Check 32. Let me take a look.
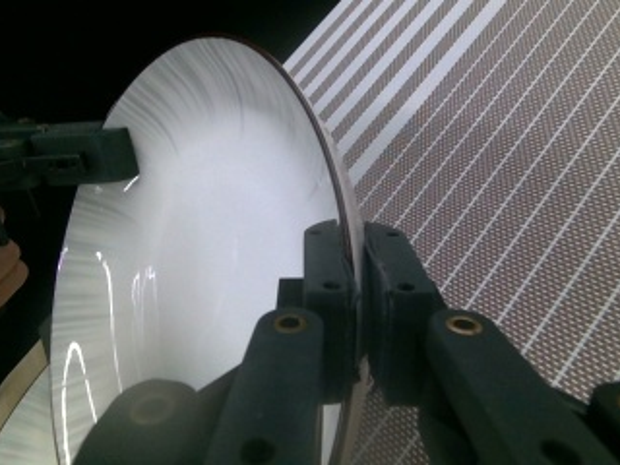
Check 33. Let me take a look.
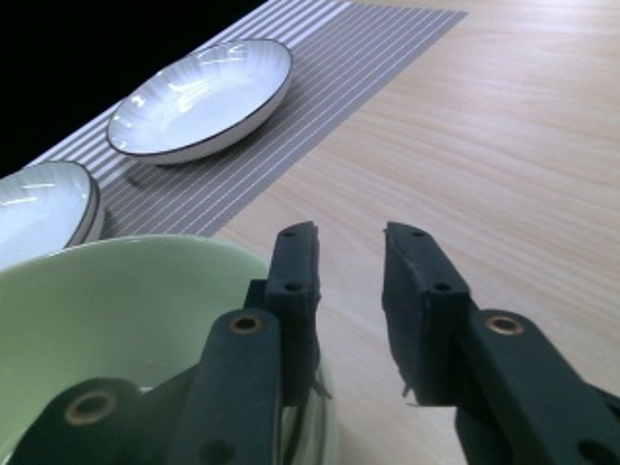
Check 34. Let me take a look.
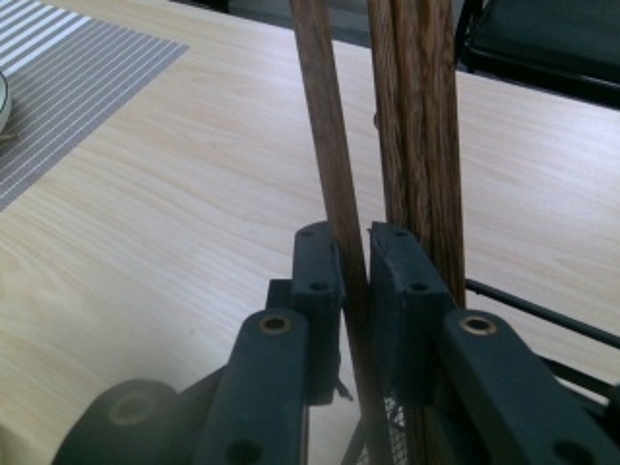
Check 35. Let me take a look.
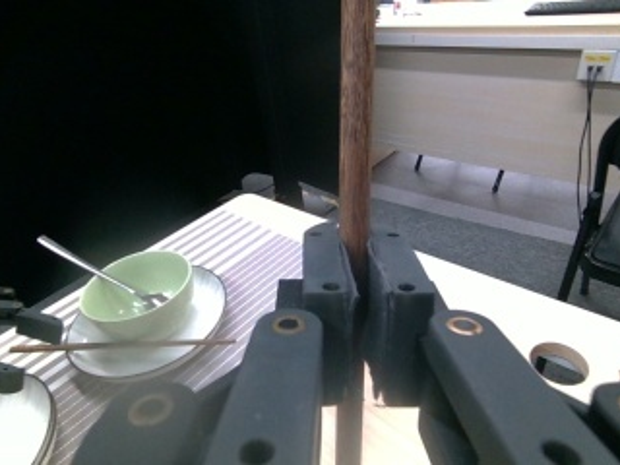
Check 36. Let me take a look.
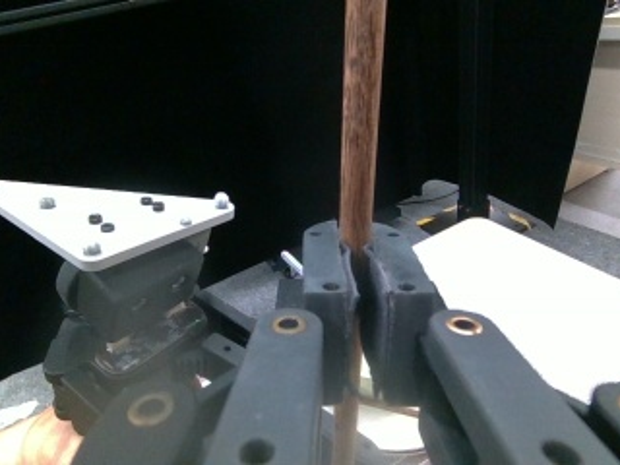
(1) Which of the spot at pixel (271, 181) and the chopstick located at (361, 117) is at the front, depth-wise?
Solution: chopstick located at (361, 117)
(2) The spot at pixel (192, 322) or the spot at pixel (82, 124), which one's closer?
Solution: spot at pixel (192, 322)
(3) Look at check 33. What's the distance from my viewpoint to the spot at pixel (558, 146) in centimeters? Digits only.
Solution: 25.0
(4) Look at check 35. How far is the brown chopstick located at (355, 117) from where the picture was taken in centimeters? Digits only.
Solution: 9.0
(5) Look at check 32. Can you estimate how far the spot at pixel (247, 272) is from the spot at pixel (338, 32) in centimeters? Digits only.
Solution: 23.6
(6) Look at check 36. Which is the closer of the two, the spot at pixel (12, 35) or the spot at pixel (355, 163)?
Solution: spot at pixel (355, 163)
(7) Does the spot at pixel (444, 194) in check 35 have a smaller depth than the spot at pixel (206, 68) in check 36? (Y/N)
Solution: N.
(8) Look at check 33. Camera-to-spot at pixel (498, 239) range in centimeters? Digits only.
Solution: 22.1
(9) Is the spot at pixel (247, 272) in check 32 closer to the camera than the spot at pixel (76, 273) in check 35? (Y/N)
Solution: Y.
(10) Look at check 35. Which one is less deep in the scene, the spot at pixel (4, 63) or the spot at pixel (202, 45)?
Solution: spot at pixel (4, 63)
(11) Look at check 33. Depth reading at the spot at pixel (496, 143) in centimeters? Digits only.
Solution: 26.7
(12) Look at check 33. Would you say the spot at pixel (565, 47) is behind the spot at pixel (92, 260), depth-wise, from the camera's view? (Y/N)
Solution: Y.
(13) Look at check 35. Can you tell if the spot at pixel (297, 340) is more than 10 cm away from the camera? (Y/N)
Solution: N.
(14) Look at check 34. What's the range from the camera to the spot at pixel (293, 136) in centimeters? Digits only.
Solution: 35.7
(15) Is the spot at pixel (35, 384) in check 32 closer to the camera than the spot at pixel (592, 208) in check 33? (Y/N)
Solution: N.
